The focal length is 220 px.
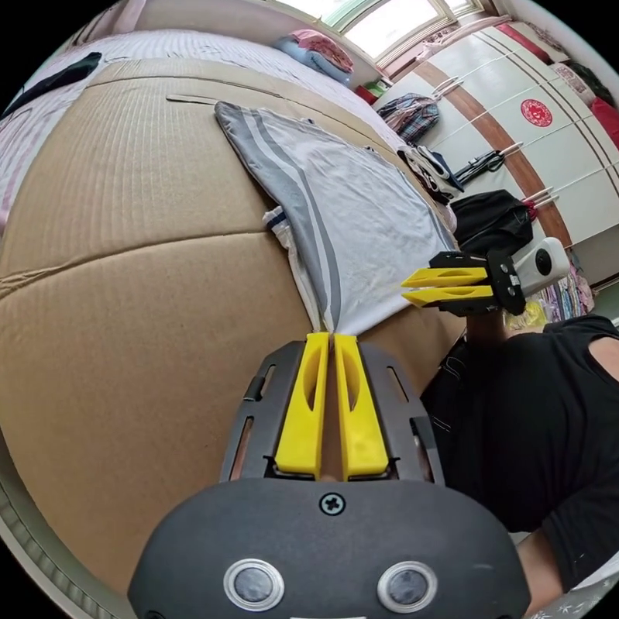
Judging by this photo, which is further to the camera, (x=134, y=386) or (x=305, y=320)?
(x=305, y=320)

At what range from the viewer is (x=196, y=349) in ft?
0.458

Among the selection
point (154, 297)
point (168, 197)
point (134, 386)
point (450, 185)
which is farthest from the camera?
point (450, 185)

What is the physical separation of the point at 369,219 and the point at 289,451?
0.363m

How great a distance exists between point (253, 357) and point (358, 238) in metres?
0.228

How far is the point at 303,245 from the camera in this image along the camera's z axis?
0.210 meters

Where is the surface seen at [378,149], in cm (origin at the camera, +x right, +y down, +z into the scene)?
(24.8, -62.2, 69.0)

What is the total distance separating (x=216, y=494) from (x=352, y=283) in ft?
0.793

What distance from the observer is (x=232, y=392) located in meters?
0.142

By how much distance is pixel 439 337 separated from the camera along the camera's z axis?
1.206 feet

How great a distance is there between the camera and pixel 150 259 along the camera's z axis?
0.466 feet

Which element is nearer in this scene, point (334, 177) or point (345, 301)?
point (345, 301)

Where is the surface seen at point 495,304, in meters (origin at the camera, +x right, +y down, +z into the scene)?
(0.202, -0.011, 0.185)

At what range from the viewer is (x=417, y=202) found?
0.576 m

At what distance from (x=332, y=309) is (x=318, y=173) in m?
0.237

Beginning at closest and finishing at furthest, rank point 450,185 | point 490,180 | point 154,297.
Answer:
point 154,297, point 450,185, point 490,180

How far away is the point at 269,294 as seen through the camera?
190mm

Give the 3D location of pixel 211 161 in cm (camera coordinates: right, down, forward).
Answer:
(-11.7, -17.6, 21.3)

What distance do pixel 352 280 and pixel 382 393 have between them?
0.636ft

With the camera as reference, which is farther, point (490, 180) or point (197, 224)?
point (490, 180)

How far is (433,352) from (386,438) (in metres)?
0.331

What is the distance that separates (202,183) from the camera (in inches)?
7.68

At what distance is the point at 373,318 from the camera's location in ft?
0.836
